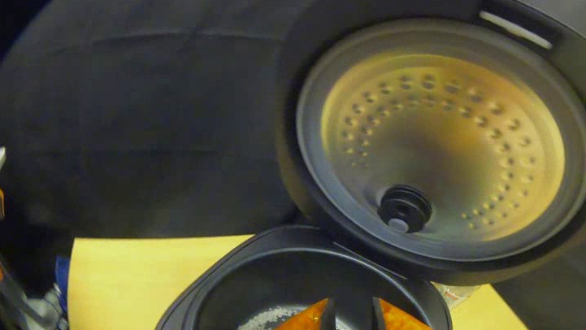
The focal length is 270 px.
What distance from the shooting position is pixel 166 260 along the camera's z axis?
0.42 meters

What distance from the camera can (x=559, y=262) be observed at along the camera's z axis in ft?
0.97

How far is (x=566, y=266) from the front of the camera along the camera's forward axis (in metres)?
0.28

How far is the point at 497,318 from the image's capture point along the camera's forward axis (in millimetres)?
375

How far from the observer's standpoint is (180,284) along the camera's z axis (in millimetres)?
387

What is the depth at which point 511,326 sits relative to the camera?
342 millimetres

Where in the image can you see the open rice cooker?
(287, 279)

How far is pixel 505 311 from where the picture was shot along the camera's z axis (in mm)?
388
